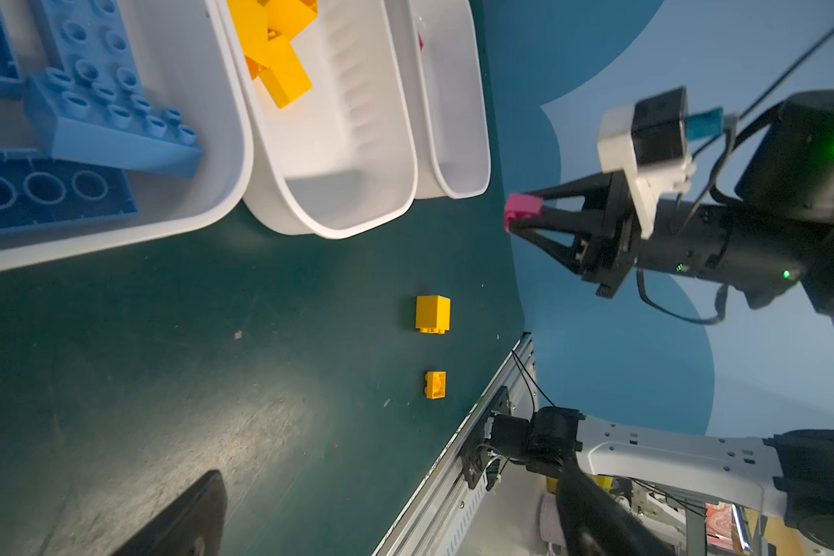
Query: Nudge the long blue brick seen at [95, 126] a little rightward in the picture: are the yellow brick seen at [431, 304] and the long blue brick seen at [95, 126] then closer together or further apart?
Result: closer together
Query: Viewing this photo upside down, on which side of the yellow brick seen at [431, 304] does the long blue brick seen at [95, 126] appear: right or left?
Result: right
